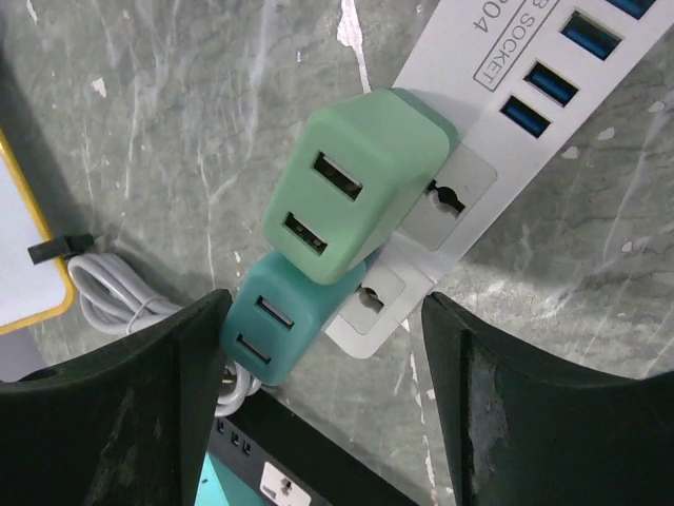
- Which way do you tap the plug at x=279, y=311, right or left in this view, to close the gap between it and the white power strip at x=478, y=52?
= right
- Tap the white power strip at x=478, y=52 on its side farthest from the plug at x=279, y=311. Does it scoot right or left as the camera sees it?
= left
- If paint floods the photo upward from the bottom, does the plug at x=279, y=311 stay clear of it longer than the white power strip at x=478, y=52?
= no
